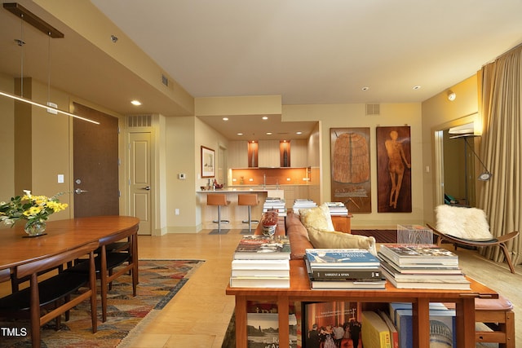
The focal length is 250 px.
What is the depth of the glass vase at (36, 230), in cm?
212.3
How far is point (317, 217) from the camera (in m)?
2.32
